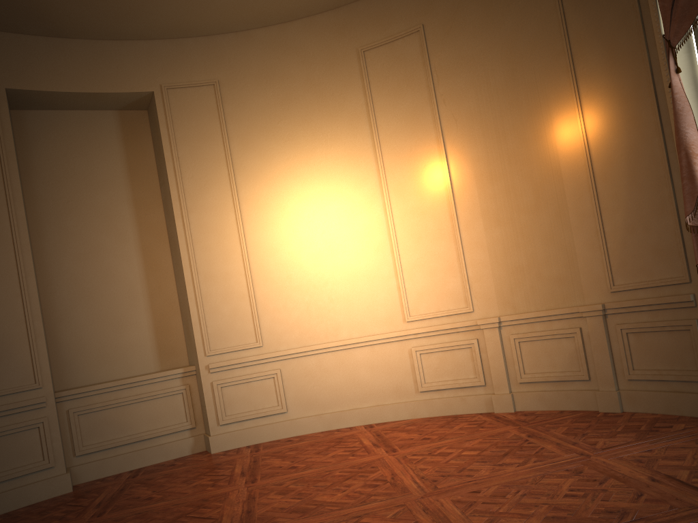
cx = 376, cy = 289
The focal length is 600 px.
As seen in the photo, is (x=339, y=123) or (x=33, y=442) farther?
(x=339, y=123)

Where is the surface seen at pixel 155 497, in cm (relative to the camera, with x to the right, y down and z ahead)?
(-173, 163, 472)

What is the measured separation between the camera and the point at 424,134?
19.4 ft

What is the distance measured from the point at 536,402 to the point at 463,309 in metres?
1.09

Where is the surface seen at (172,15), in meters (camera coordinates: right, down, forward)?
(-1.96, -2.63, 5.80)

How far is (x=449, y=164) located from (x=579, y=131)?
1.30 metres

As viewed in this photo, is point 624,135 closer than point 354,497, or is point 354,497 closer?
point 354,497

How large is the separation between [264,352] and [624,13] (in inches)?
173

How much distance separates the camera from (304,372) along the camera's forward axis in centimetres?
625

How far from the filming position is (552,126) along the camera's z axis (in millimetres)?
5098

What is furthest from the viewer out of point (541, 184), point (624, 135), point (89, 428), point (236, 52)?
point (236, 52)

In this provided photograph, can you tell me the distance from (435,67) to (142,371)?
429 centimetres

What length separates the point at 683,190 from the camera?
402cm

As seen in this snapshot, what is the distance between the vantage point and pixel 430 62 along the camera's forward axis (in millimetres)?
5826

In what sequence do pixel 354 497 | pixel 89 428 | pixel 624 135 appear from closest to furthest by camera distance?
pixel 354 497 < pixel 624 135 < pixel 89 428

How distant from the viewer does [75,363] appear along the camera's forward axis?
19.9 feet

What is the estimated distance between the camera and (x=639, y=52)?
438cm

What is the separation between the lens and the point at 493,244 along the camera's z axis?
5.60 m

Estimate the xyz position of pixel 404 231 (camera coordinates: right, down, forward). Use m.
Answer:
(0.28, -0.58, 6.04)

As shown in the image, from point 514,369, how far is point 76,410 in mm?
4154

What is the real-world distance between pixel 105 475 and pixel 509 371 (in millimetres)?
3974

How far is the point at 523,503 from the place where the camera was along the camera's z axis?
326 centimetres

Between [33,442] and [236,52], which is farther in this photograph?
[236,52]
